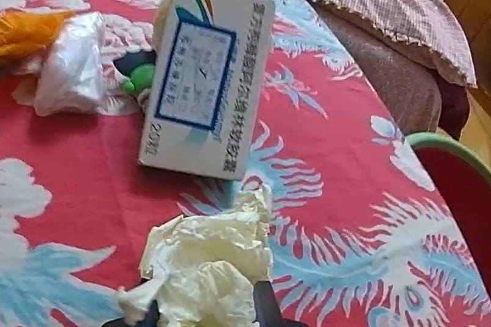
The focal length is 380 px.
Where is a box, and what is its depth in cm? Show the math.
Position in the image: (206, 78)
Endpoints: (154, 69), (261, 90)
Size in pixels = √((261 - 154)² + (90 - 69)²) = 109 px
Real size ≈ 4.9 cm
Depth = focal length · real size / size in pixels = 380 · 4.9 / 109 = 17.1 cm
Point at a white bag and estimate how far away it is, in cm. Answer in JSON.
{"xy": [75, 66], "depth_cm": 16.7}
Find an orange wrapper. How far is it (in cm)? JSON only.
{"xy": [8, 45], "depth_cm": 17.0}
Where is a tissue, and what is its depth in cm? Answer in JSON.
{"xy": [209, 285], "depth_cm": 10.5}
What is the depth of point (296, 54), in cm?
29.0
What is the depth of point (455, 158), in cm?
33.9
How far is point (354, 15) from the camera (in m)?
0.62
